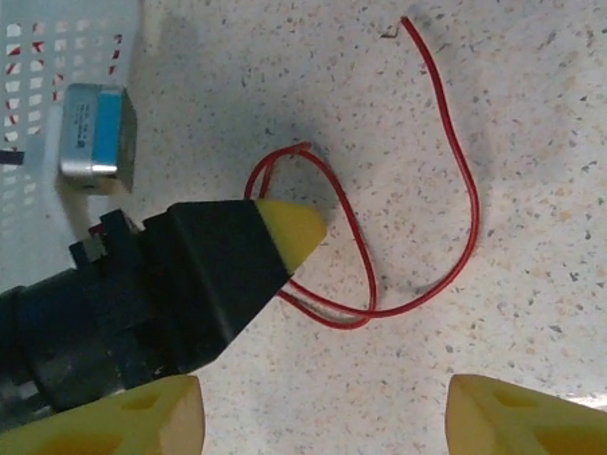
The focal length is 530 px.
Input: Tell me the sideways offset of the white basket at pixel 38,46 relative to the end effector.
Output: 15.1 cm left
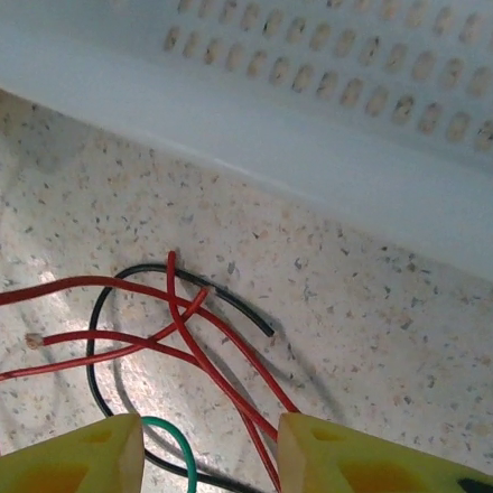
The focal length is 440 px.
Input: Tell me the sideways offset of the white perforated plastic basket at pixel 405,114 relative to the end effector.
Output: 6.9 cm right
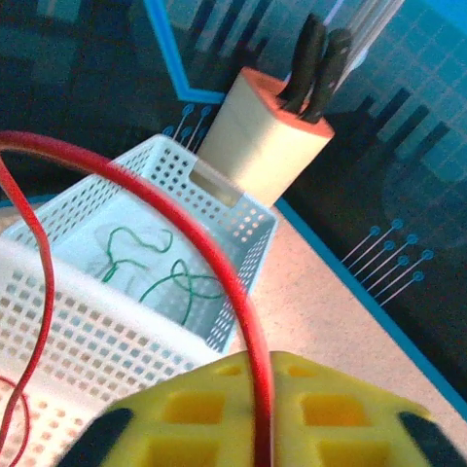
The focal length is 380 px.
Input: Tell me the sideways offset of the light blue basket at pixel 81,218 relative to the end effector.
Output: 21.4 cm left
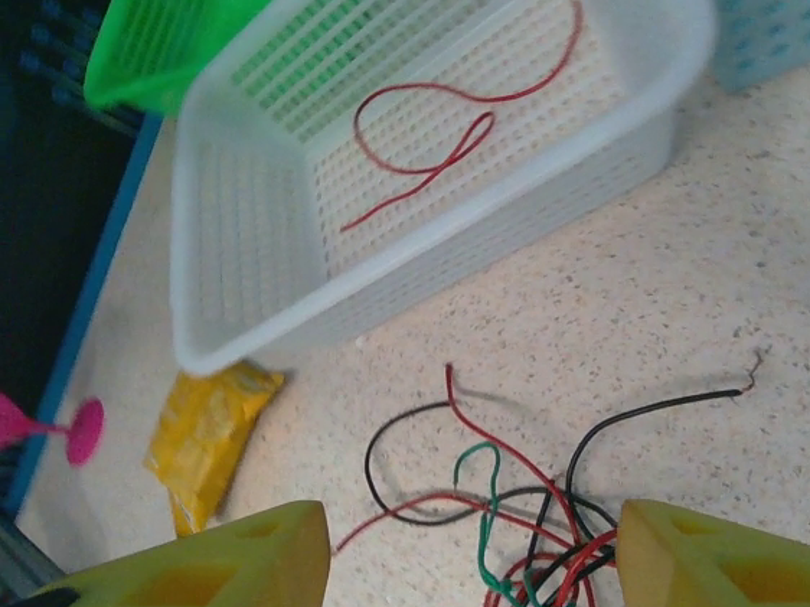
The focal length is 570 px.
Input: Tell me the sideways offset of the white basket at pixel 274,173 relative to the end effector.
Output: 16.2 cm left
